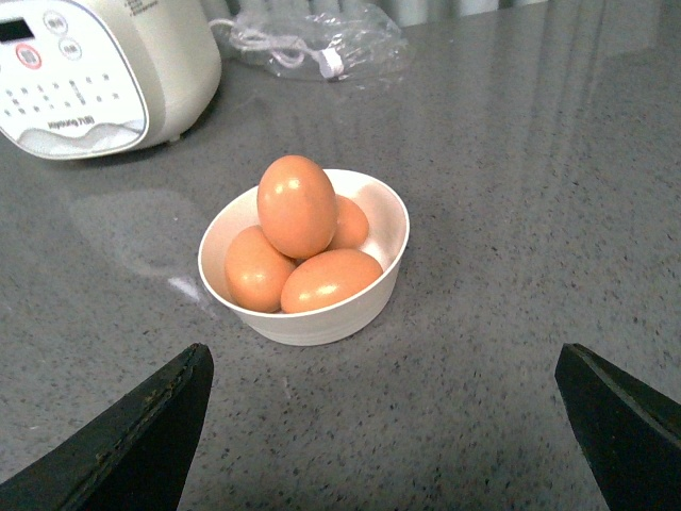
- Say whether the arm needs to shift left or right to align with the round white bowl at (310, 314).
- left
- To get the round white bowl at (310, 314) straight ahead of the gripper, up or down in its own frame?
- down
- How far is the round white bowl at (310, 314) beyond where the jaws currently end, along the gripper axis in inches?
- 3.1 in
